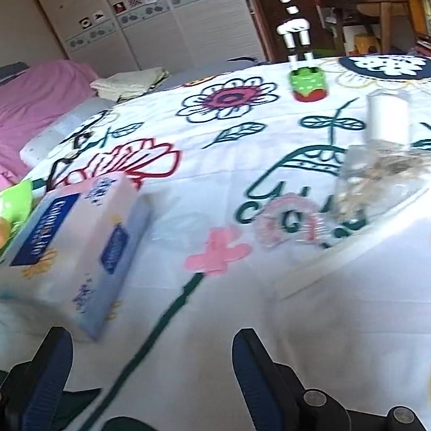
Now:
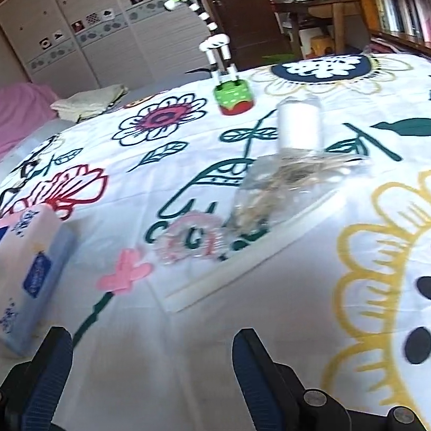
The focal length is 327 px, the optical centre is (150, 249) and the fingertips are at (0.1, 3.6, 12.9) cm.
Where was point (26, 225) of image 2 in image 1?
[103, 193]
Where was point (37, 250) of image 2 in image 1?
[115, 221]
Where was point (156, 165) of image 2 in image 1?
[234, 144]
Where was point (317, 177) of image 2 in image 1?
[411, 172]
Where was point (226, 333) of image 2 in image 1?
[336, 323]
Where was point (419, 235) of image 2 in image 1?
out of view
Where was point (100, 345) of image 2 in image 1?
[194, 330]
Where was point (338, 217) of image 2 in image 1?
out of view
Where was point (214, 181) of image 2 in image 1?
[303, 166]
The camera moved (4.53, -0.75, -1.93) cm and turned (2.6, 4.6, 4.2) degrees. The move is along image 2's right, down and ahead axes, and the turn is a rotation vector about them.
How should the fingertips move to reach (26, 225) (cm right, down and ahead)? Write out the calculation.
Same point in image 1: (103, 193)
Lens distortion: too large to triangulate
Depth: about 25.2 cm
Right of the camera: about -10.1 cm
Down from the camera: about -1.9 cm
From the fingertips = (right, down, depth) - fingertips = (-10.1, -1.9, 25.2) - (0.1, 3.6, 12.9) = (-10.2, -5.5, 12.3) cm
Would closing now pinch that exact spot? no
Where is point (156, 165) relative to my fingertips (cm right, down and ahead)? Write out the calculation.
Same point in image 1: (234, 144)
Lens distortion: too large to triangulate
Depth: about 33.2 cm
Right of the camera: about 0.6 cm
Down from the camera: about -8.7 cm
From the fingertips = (right, down, depth) - fingertips = (0.6, -8.7, 33.2) - (0.1, 3.6, 12.9) = (0.5, -12.3, 20.3) cm
Would closing now pinch that exact spot? no
